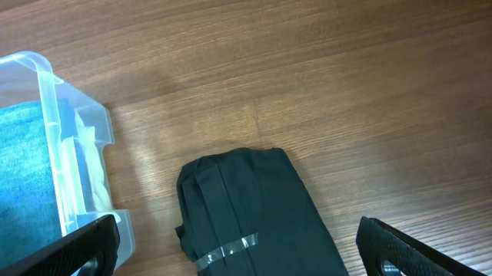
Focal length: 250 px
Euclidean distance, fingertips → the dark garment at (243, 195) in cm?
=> 22.4 centimeters.
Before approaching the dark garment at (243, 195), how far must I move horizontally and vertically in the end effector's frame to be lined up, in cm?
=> Left: 0.2 centimeters and down: 12.7 centimeters.
